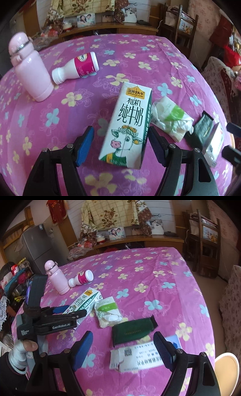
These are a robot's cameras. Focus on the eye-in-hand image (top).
Seen from the camera, the milk carton at (x=128, y=120) lies at a depth of 10.6 cm.
A grasp on the milk carton at (x=128, y=120) requires a jaw opening of about 4.5 cm.
From where the picture was taken, the magenta label at (x=77, y=67) is about 16.5 cm away.
